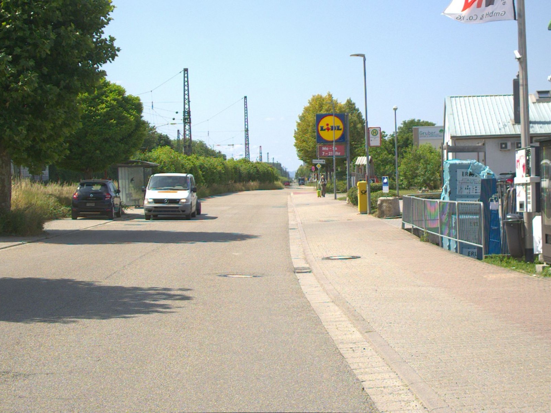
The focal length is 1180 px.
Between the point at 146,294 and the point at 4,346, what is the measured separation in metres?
5.42

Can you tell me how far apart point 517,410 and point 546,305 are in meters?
6.05

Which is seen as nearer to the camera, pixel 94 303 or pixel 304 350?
pixel 304 350

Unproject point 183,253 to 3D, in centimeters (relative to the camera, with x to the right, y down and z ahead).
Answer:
(-201, 101, 2580)

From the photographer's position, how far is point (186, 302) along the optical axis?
15.5 meters

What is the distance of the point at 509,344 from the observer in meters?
10.7

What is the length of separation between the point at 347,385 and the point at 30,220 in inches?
1007

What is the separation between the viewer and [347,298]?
15649 millimetres

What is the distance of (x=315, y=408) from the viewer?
813cm

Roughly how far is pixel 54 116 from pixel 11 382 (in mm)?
24622

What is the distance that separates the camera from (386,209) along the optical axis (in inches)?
1878

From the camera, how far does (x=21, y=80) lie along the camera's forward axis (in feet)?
103

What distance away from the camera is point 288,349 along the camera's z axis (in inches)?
434

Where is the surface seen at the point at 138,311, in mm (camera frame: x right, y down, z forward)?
(-1686, 1286, 14490)

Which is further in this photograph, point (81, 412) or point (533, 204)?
point (533, 204)

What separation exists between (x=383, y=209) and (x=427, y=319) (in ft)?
113

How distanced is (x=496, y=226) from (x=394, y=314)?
496 inches

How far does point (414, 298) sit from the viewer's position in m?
15.2

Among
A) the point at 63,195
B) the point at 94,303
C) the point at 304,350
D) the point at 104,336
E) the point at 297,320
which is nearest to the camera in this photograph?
the point at 304,350

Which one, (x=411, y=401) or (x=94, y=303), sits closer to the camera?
(x=411, y=401)

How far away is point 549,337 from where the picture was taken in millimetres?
11053

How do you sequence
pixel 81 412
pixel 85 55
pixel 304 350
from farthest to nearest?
pixel 85 55, pixel 304 350, pixel 81 412

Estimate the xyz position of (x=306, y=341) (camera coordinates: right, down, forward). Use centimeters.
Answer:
(31, 132, 1166)
